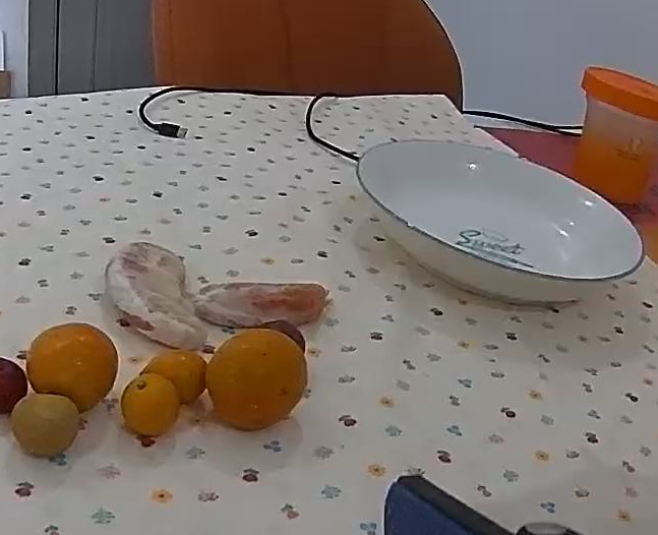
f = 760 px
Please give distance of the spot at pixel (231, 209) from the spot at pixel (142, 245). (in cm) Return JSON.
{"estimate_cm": 10.8}
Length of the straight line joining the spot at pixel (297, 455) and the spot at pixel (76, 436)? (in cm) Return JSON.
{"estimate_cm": 9.3}
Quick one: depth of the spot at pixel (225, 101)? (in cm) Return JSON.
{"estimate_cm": 72.2}
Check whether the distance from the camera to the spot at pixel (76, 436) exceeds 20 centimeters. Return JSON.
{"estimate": true}
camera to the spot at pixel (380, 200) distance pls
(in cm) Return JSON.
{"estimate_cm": 52.2}
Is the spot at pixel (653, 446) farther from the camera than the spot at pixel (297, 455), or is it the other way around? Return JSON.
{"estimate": "spot at pixel (653, 446)"}
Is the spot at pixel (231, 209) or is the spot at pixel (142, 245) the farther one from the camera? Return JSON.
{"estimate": "spot at pixel (231, 209)"}
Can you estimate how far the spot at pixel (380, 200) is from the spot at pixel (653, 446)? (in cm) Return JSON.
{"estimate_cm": 24.6}
